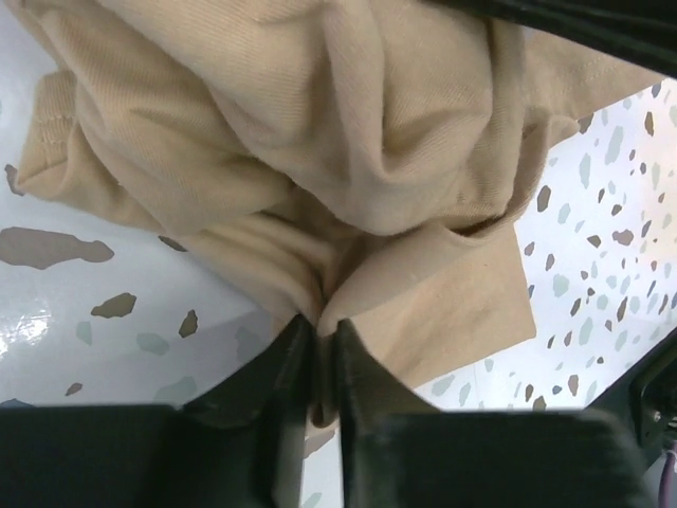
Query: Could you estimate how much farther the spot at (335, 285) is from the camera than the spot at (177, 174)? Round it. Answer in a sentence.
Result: The offset in depth of the spot at (335, 285) relative to the spot at (177, 174) is 4 centimetres.
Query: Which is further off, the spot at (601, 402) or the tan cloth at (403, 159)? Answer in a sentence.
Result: Comparing the tan cloth at (403, 159) and the spot at (601, 402), the more distant object is the spot at (601, 402).
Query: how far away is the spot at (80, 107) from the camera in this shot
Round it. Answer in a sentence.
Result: The image puts the spot at (80, 107) at a depth of 10 centimetres.
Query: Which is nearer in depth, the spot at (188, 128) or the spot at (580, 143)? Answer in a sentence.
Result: Out of the spot at (188, 128) and the spot at (580, 143), closest to the camera is the spot at (188, 128).
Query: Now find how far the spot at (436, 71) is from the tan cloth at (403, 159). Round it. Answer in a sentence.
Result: As the crow flies, the tan cloth at (403, 159) to the spot at (436, 71) is 2 centimetres.
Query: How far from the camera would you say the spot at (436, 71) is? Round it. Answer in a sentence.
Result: Measured from the camera, the spot at (436, 71) is 9 centimetres away.
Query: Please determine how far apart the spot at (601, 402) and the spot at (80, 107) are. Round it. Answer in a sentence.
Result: The direct distance between the spot at (601, 402) and the spot at (80, 107) works out to 38 centimetres.
